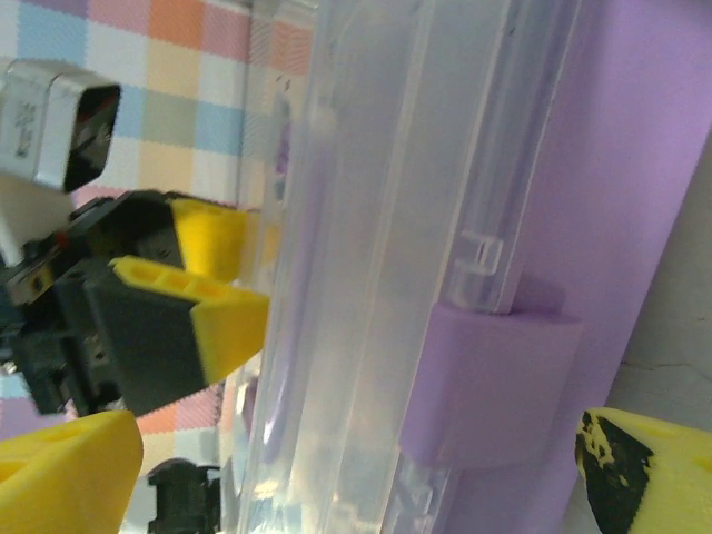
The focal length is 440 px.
quick q: the spot at [679, 451] farther from cam than the spot at [226, 310]? (yes/no)
no
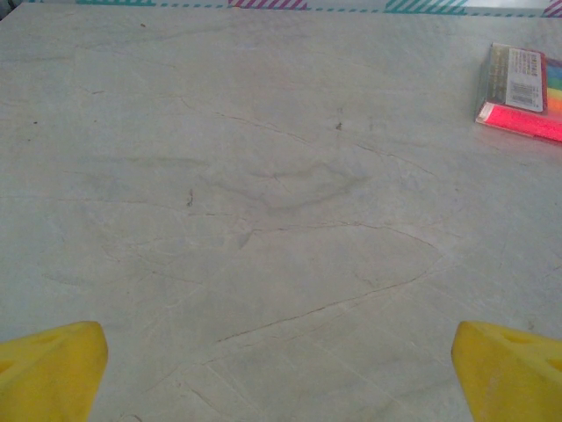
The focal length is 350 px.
quick q: the spot at [112, 140] farther from cam than the spot at [342, 209]? (yes/no)
yes
